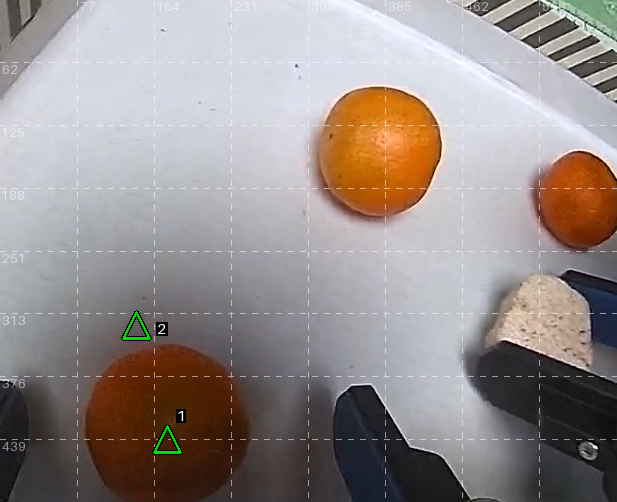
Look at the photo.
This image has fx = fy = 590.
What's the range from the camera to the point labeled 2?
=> 132 millimetres
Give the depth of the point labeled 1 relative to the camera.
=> 100 millimetres
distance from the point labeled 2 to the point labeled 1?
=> 40 millimetres
